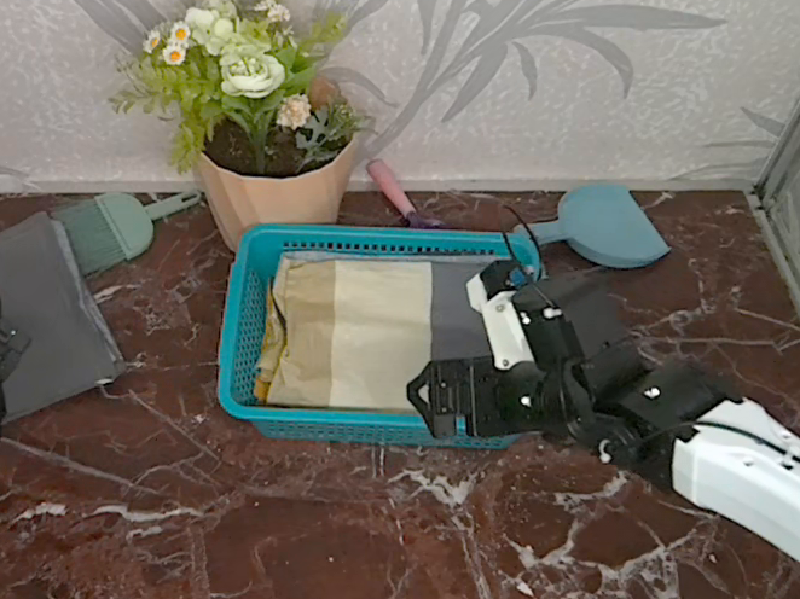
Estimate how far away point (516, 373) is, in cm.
73.5
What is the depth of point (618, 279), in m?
1.15
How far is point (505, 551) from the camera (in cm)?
90.9
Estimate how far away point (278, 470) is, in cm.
96.9
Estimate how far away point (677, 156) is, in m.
1.25
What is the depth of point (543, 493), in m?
0.95
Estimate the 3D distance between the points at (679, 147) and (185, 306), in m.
0.71
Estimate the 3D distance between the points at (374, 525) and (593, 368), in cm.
37.7
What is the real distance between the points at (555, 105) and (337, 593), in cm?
68.4
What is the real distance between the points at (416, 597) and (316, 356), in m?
0.27
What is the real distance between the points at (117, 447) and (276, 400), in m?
0.19
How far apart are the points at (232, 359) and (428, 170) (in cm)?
47.3
